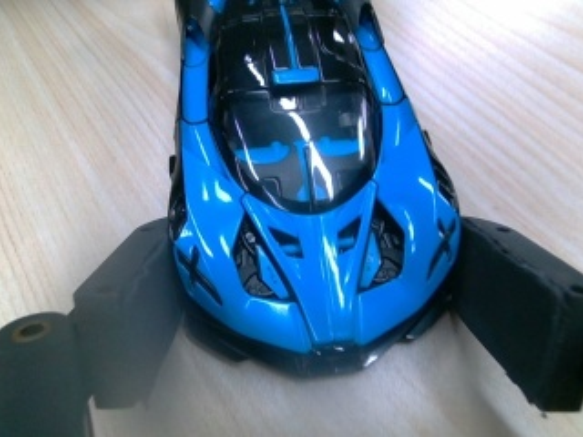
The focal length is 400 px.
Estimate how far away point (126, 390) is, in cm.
6.5
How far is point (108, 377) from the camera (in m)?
0.06
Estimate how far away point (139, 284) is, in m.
0.07
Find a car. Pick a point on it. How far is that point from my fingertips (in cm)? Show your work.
Where the fingertips would meet: at (315, 241), depth ≈ 11.2 cm
Car: at (314, 223), depth ≈ 8.8 cm
Forward = object depth − fingertip depth = 8.8 − 11.2 = -2.4 cm
Right of the fingertips ≈ -0.2 cm
Down from the fingertips ≈ -0.5 cm
Straight-line distance = √(forward² + right² + down²) = √((-2.4)² + (-0.2)² + (-0.5)²) = 2.5 cm
